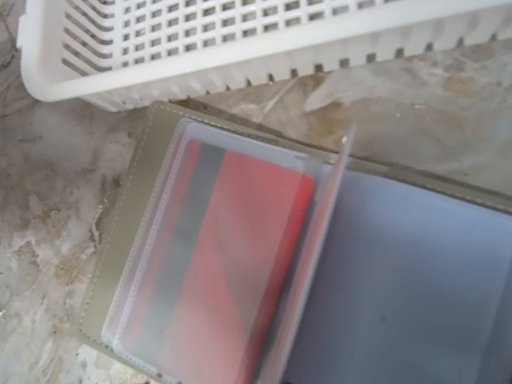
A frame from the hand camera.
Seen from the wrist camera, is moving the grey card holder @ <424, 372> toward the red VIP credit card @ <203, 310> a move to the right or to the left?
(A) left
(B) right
A
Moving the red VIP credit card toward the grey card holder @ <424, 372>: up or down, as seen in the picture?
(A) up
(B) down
B
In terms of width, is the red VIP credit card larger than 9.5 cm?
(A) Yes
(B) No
B
